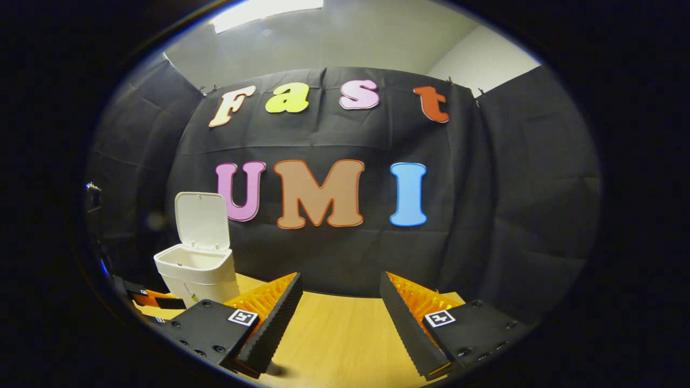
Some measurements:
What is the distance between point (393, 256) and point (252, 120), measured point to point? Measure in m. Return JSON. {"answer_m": 0.983}
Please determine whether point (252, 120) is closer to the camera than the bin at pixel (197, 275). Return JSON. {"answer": false}
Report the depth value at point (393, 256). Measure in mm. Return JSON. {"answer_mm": 667}
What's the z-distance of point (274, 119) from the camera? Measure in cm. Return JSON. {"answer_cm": 72.2}
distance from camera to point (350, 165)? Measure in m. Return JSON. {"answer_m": 0.680}
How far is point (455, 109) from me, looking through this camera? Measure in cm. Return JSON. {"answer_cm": 64.6}
